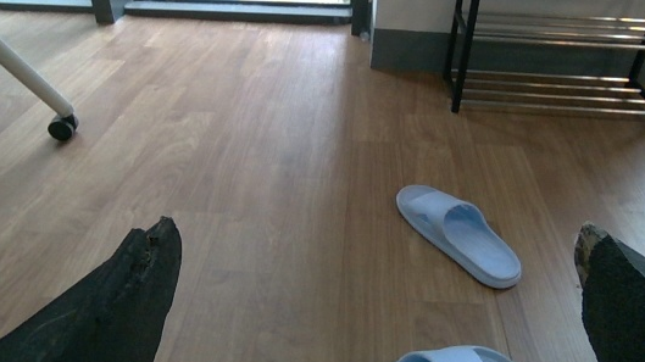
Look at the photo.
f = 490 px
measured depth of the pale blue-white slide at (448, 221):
0.776 meters
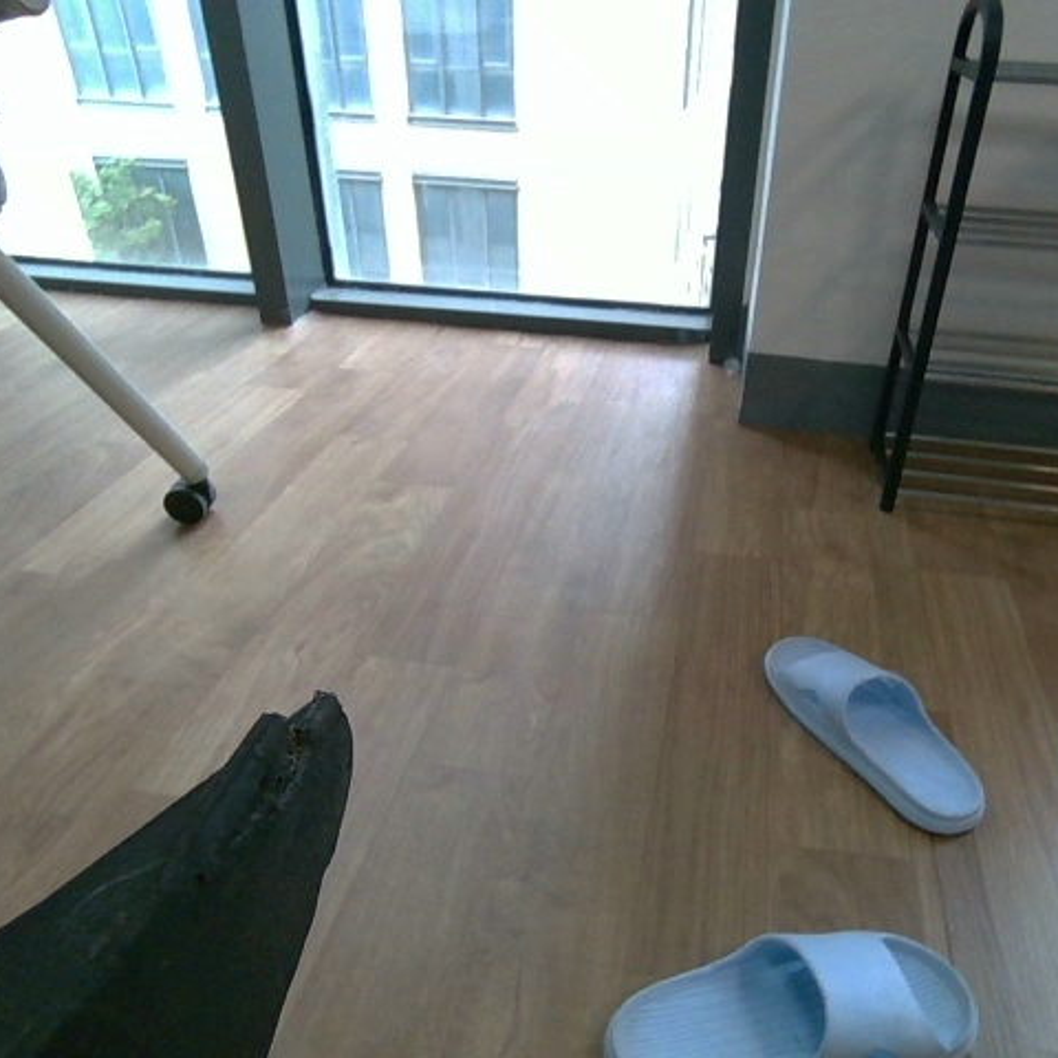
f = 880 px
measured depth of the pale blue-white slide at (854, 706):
0.779 meters
